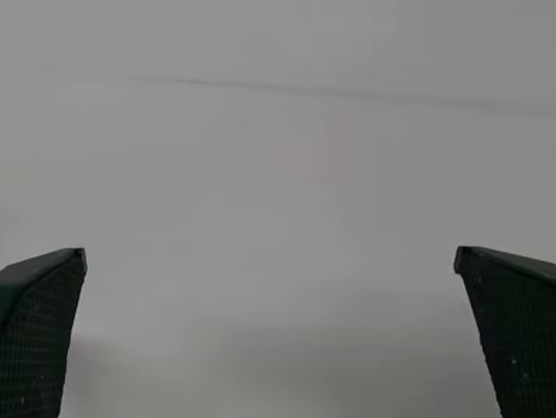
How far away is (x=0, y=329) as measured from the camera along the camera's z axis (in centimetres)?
6.3

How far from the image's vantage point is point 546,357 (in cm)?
8.0

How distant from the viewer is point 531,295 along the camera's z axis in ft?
0.28

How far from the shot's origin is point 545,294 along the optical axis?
0.265ft

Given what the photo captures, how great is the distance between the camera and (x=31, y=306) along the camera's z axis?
73 millimetres

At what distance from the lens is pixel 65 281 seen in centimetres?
8.8

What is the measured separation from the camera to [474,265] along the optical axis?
0.10 m

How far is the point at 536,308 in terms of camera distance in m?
0.08

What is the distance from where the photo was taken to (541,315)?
0.08 meters
